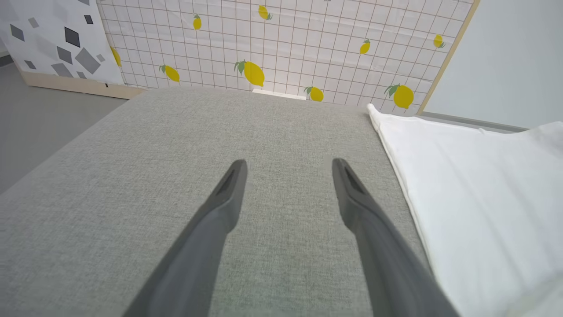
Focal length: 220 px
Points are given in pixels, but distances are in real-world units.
* **the spot at (426, 66) → the spot at (270, 278) length:** 89.7 centimeters.
* **the spot at (364, 146) → the garment near (475, 189) length:** 11.9 centimeters.
* **the spot at (485, 85) → the spot at (471, 220) length:** 110.8 centimeters.
* **the spot at (376, 156) → the spot at (354, 197) length:** 18.3 centimeters.
* **lens-to-spot at (354, 197) distance:** 8.1 centimeters.
* **the spot at (471, 220) distance from lens:** 18.4 centimeters.
